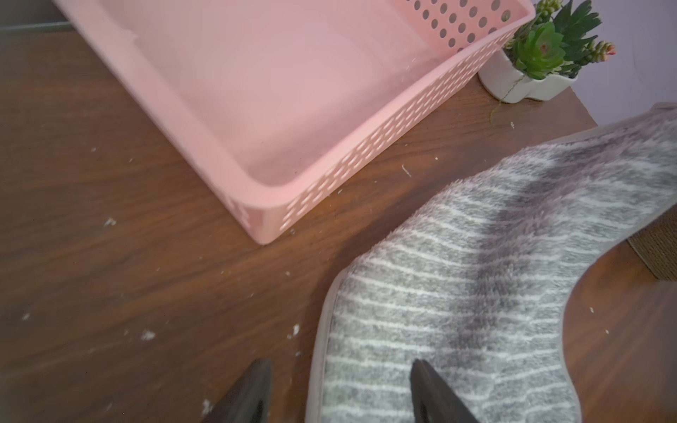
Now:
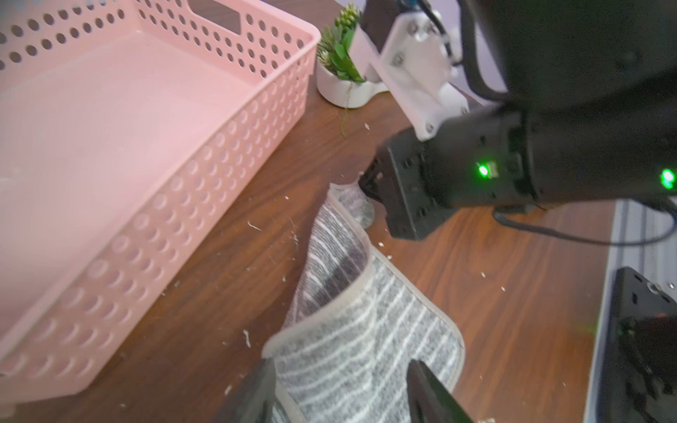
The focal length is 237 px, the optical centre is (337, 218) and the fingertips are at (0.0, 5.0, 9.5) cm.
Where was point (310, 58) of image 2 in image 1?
[509, 34]
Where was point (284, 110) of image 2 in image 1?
[459, 78]
